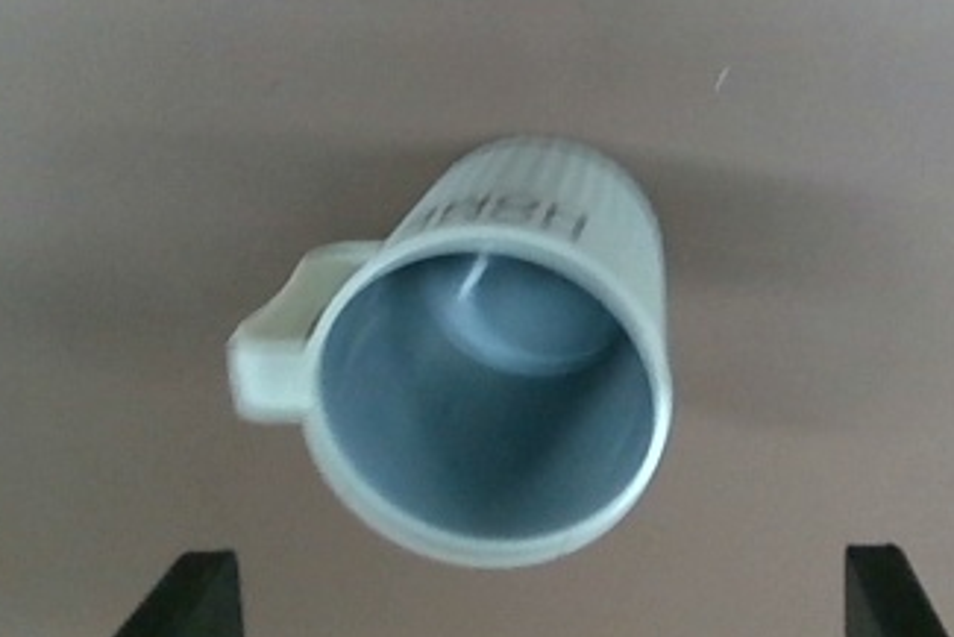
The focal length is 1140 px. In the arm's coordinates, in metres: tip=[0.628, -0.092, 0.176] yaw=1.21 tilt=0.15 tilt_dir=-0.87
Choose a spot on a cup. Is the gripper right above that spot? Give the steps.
Cup: pixel (474, 374)
Going straight down, the gripper lands at: (622, 210)
Error right in the image: about -0.043 m
Error up in the image: about -0.043 m
Image right, in the arm's axes = (cos(yaw), sin(yaw)) = (cos(1.21), sin(1.21)) = (0.353, 0.936)
Image up, in the arm's axes = (-sin(yaw), cos(yaw)) = (-0.936, 0.353)
Move = error right * image right + error up * image up = -0.043 * (0.353, 0.936) + (-0.043) * (-0.936, 0.353) = (0.025, -0.055) m
Target = tip + move = (0.628, -0.092) + (0.025, -0.055) = (0.653, -0.147) m
Distance to move = sqrt(0.025^2 + (-0.055)^2) = 0.060 m
Lined up (within 0.02 m)? 0.060 >= 0.02, so no
